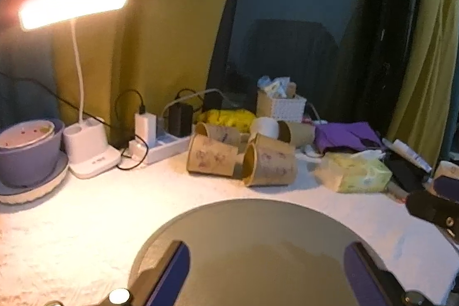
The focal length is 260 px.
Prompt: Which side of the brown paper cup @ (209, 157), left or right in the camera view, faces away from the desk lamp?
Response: right

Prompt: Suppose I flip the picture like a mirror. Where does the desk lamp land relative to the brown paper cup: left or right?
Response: right

